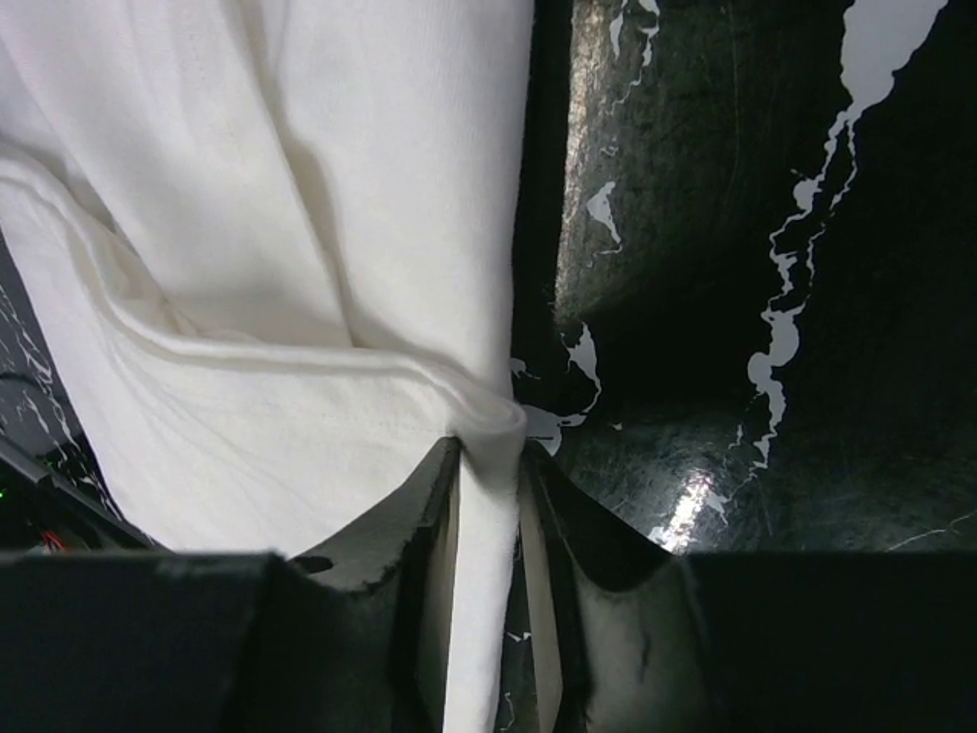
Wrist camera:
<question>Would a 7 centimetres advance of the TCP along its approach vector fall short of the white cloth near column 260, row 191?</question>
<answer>No.</answer>
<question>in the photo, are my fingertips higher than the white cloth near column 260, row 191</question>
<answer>No.</answer>
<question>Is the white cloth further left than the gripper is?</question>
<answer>Yes.</answer>
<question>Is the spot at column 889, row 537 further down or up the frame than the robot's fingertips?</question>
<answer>Down.</answer>
